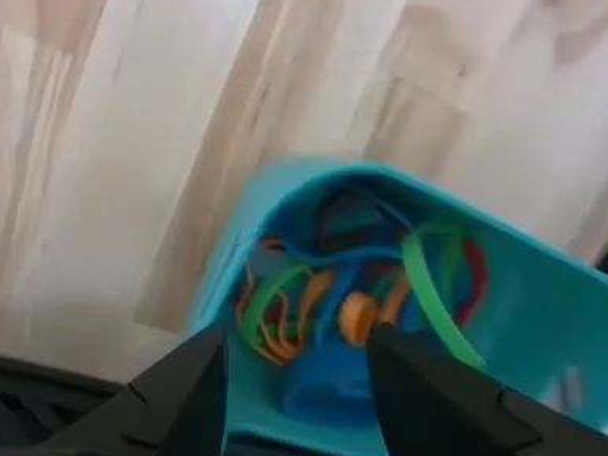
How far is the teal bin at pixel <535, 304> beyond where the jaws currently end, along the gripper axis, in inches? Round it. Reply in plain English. The remaining forward travel before the fingers are even with the teal bin at pixel <535, 304> is 4 in.
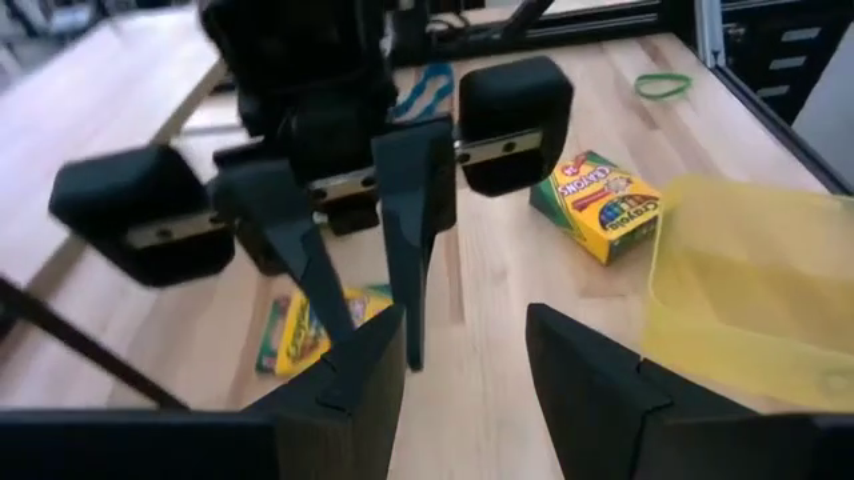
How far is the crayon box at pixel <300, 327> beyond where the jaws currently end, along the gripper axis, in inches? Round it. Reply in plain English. The remaining forward travel before the fingers are even with the crayon box at pixel <300, 327> is 8 in.
